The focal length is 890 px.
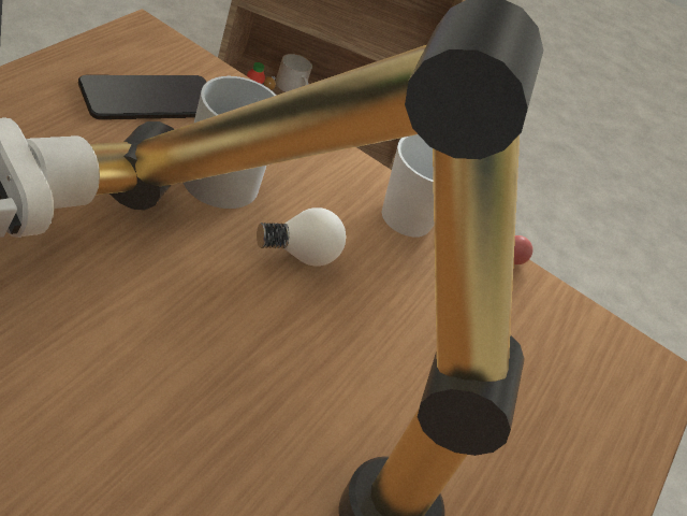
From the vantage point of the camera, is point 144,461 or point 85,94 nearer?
point 144,461

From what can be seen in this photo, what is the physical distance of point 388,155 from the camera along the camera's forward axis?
101.27 inches

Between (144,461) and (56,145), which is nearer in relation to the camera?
(144,461)

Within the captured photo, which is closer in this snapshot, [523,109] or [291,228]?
[523,109]

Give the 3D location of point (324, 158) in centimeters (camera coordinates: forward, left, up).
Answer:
(104.7, 2.2, 11.6)

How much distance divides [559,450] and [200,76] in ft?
1.952

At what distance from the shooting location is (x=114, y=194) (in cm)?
86.4

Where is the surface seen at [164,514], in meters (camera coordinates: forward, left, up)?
(0.674, 0.135, -0.193)

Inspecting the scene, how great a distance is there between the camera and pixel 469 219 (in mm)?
496

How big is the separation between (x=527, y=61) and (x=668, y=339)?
2.129 m

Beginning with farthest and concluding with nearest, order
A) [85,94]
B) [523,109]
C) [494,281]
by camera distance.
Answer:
[85,94] > [494,281] > [523,109]

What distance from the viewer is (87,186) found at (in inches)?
31.37

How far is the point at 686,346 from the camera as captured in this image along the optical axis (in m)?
2.401

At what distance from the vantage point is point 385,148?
2.592 metres

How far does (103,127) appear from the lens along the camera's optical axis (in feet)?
3.169

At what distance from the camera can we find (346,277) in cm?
91.6

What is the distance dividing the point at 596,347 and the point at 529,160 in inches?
75.98

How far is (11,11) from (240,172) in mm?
1940

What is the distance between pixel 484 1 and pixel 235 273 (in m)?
0.465

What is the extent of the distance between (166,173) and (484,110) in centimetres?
41.4

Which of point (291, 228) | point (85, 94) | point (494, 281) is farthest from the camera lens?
point (85, 94)

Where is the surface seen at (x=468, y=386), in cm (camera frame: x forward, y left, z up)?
(56.7, -7.9, -8.2)

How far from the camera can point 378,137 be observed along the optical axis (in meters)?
0.533
